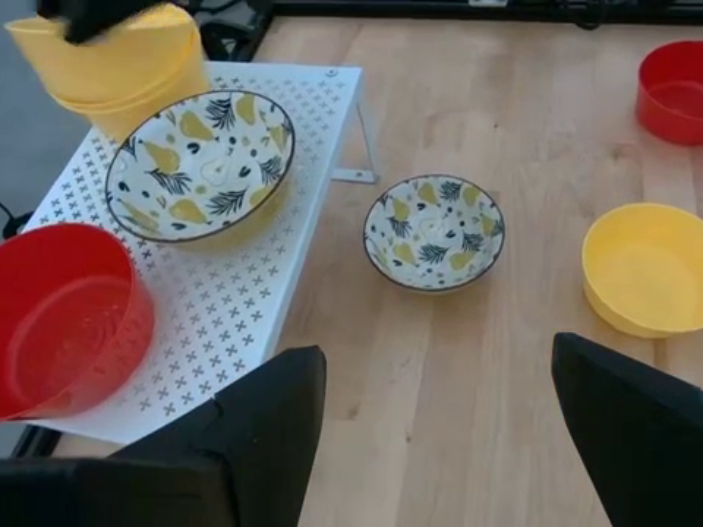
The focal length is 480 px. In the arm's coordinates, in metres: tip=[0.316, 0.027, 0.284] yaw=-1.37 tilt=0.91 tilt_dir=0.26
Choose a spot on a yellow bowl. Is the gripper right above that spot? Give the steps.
Yellow bowl: pixel (112, 59)
Where the gripper would land: (437, 499)
Error right in the image ≈ -0.202 m
Error up in the image ≈ 0.239 m
Image right, in the arm's axes = (cos(yaw), sin(yaw)) = (cos(-1.37), sin(-1.37)) = (0.199, -0.980)
Image up, in the arm's axes = (-sin(yaw), cos(yaw)) = (0.980, 0.199)
Move = error right × image right + error up × image up = -0.202 × (0.199, -0.980) + 0.239 × (0.980, 0.199) = (0.194, 0.246) m
New position = tip + move = (0.316, 0.027) + (0.194, 0.246) = (0.510, 0.273) m
Distance to move = √(0.194² + 0.246²) = 0.313 m
Lined up (within 0.02 m)? 0.313 ≥ 0.02, so no
